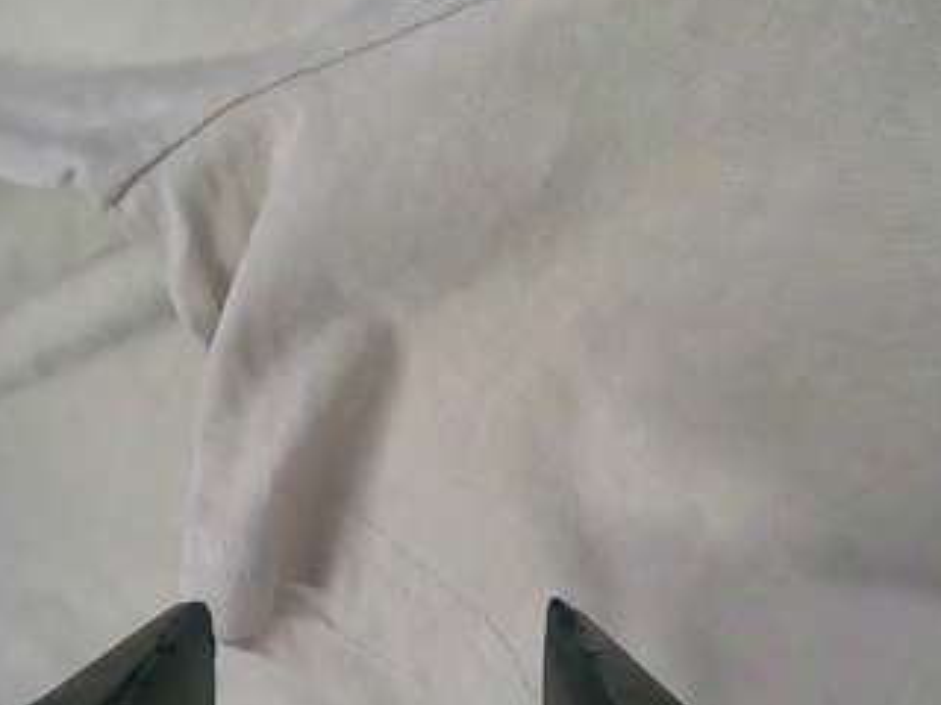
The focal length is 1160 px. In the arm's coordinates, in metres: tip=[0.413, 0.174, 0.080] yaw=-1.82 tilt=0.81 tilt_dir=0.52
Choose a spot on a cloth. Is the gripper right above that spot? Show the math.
Cloth: at (748, 221)
Going straight down, the gripper lands at: (607, 499)
Gap right in the image ≈ 0.021 m
Gap up in the image ≈ 0.048 m
Image right, in the arm's axes = (cos(yaw), sin(yaw)) = (cos(-1.82), sin(-1.82)) = (-0.247, -0.969)
Image up, in the arm's axes = (-sin(yaw), cos(yaw)) = (0.969, -0.247)
Move = gap right · image right + gap up · image up = 0.021 · (-0.247, -0.969) + 0.048 · (0.969, -0.247) = (0.041, -0.032) m
Target = tip + move = (0.413, 0.174) + (0.041, -0.032) = (0.454, 0.142) m
Distance to move = √(0.041² + (-0.032)²) = 0.052 m
Lined up (within 0.02 m)? 0.052 ≥ 0.02, so no
